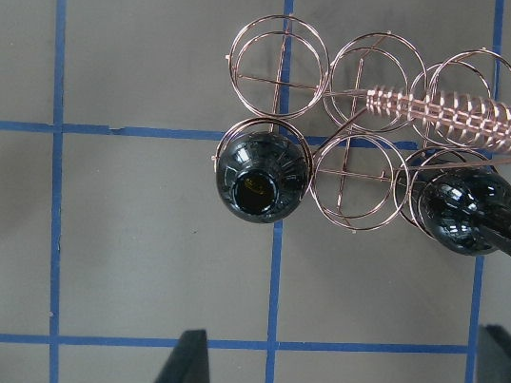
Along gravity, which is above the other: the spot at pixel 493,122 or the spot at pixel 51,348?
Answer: the spot at pixel 493,122
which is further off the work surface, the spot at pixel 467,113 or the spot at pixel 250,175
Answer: the spot at pixel 467,113
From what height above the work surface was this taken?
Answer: ~49.2cm
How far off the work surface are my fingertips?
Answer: ~33.8cm
